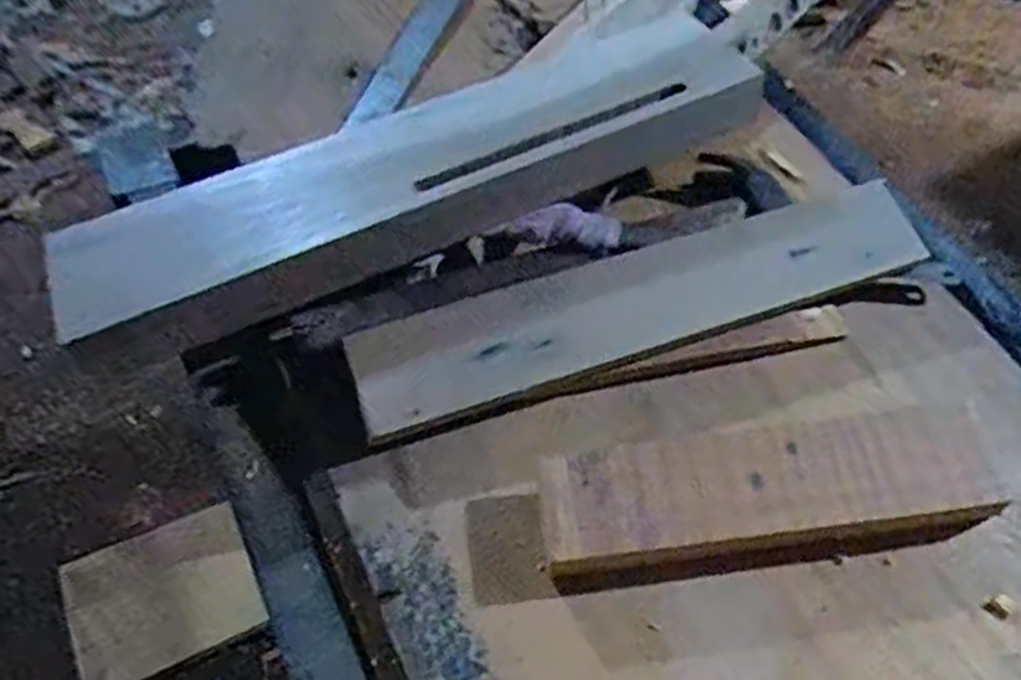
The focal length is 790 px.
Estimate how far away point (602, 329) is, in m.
0.476
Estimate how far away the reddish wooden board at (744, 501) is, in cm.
43.1
